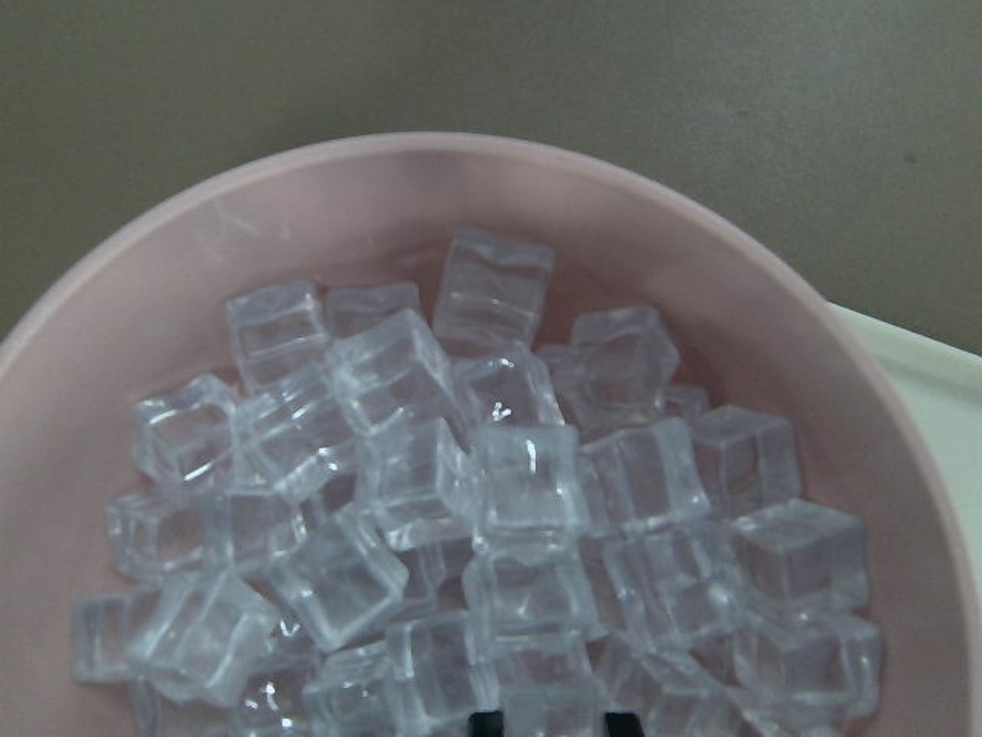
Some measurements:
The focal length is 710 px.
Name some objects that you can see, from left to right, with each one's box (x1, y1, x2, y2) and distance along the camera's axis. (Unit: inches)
pink bowl: [0, 134, 982, 737]; 6.0 in
clear plastic ice cube: [71, 587, 160, 683]; 6.6 in
clear plastic ice cube: [107, 491, 206, 582]; 6.8 in
clear plastic ice cube: [127, 570, 279, 708]; 6.3 in
clear plastic ice cube: [132, 373, 236, 504]; 6.9 in
clear plastic ice cube: [226, 279, 330, 393]; 6.9 in
clear plastic ice cube: [269, 507, 408, 653]; 6.4 in
clear plastic ice cube: [324, 281, 422, 338]; 7.1 in
clear plastic ice cube: [330, 310, 462, 435]; 6.5 in
clear plastic ice cube: [356, 418, 473, 551]; 6.2 in
clear plastic ice cube: [387, 611, 499, 735]; 6.4 in
clear plastic ice cube: [433, 230, 555, 358]; 6.7 in
clear plastic ice cube: [453, 344, 563, 425]; 6.7 in
clear plastic ice cube: [462, 540, 598, 640]; 6.4 in
clear plastic ice cube: [476, 424, 589, 545]; 6.1 in
clear plastic ice cube: [502, 679, 605, 737]; 5.9 in
clear plastic ice cube: [582, 418, 709, 531]; 6.3 in
clear plastic ice cube: [690, 405, 801, 517]; 6.3 in
clear plastic ice cube: [732, 499, 868, 613]; 5.8 in
white tray: [833, 306, 982, 597]; 8.7 in

